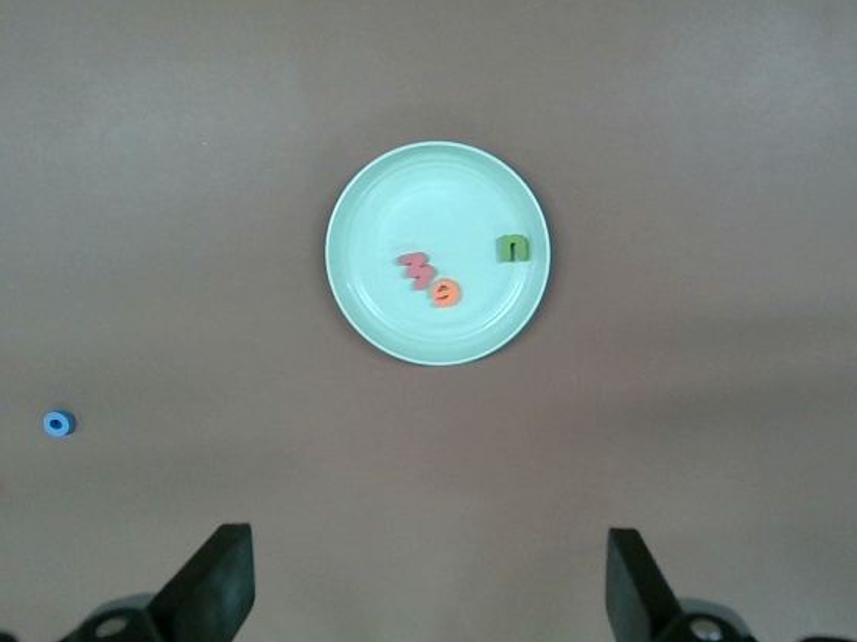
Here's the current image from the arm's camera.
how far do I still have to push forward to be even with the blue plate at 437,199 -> 394 mm along the approach axis.
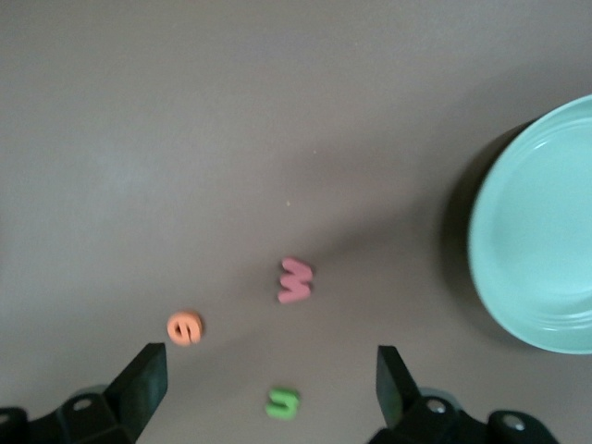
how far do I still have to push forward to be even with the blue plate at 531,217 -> 117 mm along the approach axis.
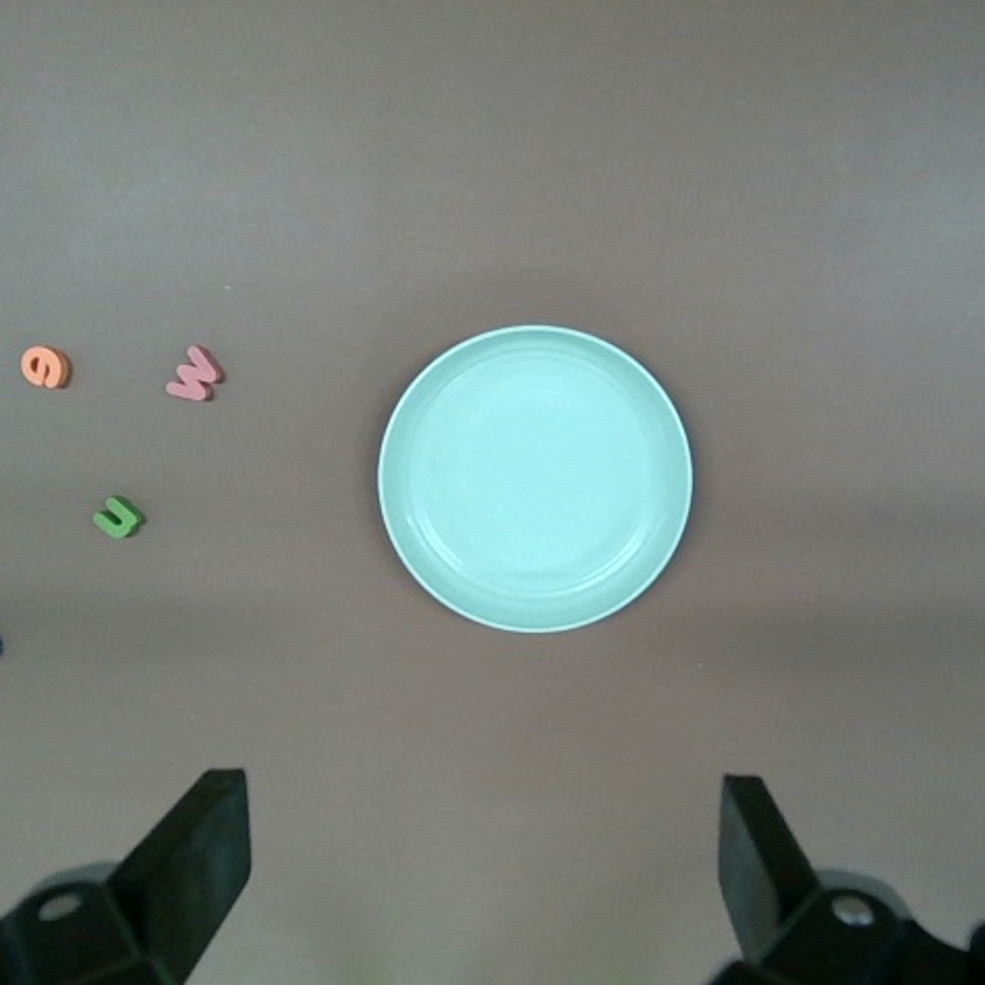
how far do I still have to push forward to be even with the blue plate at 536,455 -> 367 mm along the approach axis.
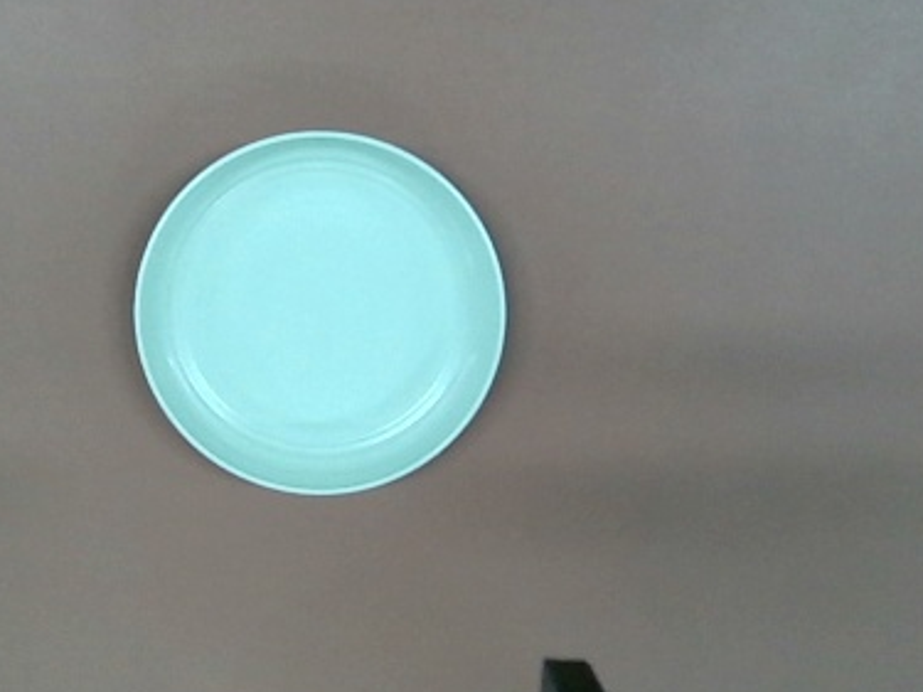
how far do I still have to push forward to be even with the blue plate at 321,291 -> 369 mm along the approach axis.
